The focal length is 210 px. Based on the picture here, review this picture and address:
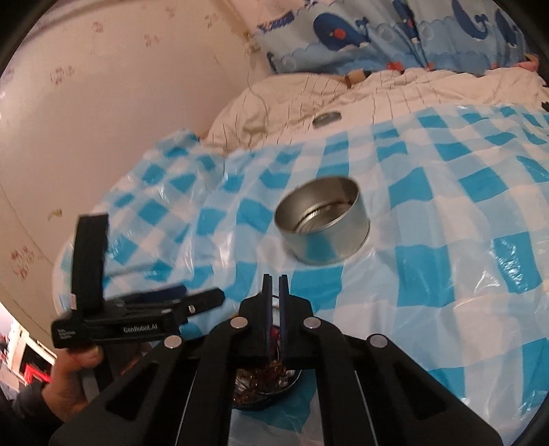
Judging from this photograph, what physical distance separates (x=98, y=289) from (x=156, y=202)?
352 mm

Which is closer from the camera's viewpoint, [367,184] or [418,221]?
[418,221]

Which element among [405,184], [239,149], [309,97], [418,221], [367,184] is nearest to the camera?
[418,221]

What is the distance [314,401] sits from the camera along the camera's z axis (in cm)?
10.4

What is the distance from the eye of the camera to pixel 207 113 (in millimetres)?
929

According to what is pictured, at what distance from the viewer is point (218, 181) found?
1.694 ft

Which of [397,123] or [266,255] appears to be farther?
[397,123]

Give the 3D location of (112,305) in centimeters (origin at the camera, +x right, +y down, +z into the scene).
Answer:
(-13.7, 6.3, 13.0)

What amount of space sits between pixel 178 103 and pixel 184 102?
41 mm

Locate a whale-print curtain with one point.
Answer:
(394, 31)

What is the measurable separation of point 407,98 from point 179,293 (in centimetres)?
72.7

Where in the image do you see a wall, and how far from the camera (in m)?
(120, 102), 0.581 m

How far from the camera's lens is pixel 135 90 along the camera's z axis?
62.1 centimetres

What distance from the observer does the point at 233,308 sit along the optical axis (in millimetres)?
215

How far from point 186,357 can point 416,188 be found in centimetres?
24.1

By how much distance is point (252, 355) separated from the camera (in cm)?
6.6

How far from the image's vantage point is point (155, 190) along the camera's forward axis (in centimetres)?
43.1

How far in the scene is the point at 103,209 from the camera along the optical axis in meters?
0.386

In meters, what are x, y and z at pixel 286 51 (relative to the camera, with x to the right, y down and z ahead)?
(0.050, -0.857, 0.741)
